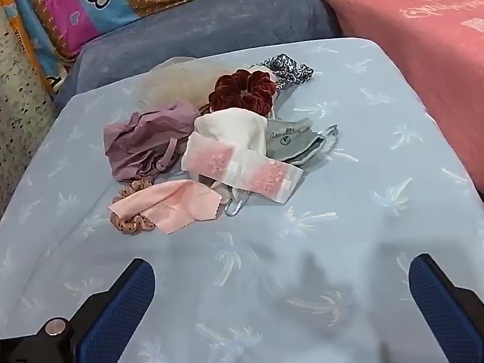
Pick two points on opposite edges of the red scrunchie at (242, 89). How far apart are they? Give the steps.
Real size ~ 7.0 cm
Edges: (214, 90), (275, 94)
Apparent size = sqrt((275 - 214)**2 + (94 - 90)**2) = 61 px
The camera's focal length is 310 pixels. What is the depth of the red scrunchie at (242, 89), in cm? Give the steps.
Distance = focal length * real size / apparent size = 310 * 7.0 / 61 = 35.6 cm
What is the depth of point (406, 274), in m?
0.242
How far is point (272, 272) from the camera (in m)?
0.262
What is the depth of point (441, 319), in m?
0.082
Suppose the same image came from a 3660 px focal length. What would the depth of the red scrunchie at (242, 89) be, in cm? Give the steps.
Distance = focal length * real size / apparent size = 3660 * 7.0 / 61 = 420.0 cm
